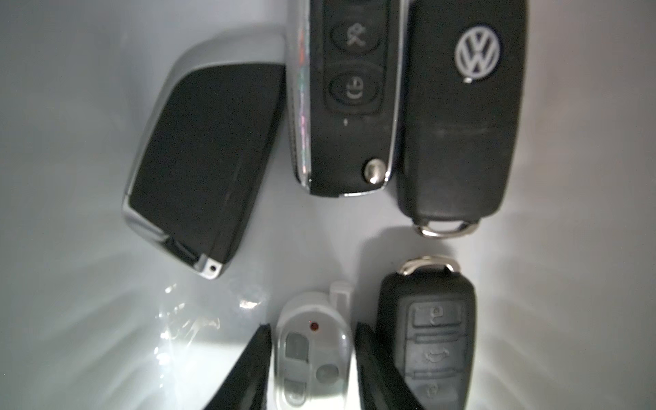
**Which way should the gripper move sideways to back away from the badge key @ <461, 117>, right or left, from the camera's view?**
Left.

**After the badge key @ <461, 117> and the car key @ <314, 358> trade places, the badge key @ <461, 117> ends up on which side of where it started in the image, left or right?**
Left.

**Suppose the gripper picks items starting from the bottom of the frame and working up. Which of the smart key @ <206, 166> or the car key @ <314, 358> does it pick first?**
The car key.

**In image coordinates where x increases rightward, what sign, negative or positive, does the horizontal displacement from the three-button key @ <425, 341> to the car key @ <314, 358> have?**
Negative.

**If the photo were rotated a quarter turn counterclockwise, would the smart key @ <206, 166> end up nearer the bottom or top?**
Bottom.

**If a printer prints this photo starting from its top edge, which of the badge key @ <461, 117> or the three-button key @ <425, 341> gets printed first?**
The badge key.

